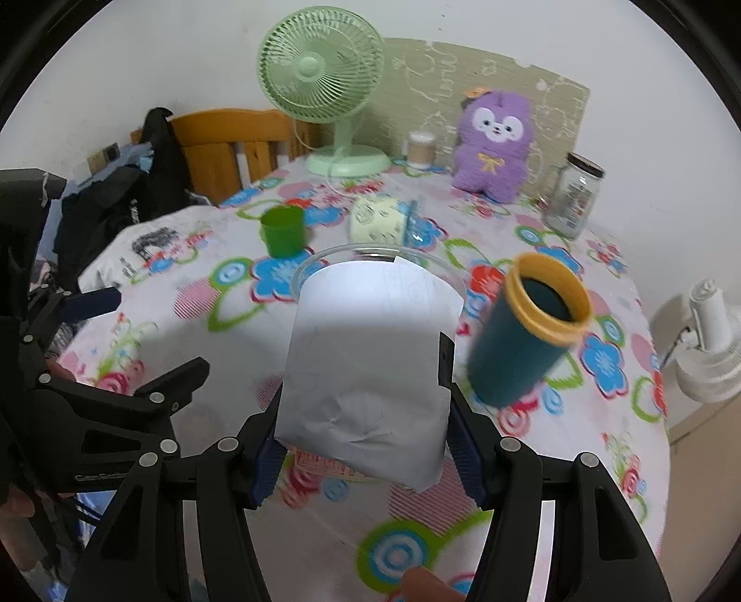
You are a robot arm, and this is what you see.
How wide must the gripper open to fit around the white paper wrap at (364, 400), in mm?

49 millimeters

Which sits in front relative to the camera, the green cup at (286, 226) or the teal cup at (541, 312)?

the teal cup

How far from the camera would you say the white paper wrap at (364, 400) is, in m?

0.080 meters

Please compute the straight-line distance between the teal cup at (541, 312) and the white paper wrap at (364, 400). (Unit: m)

0.107 meters

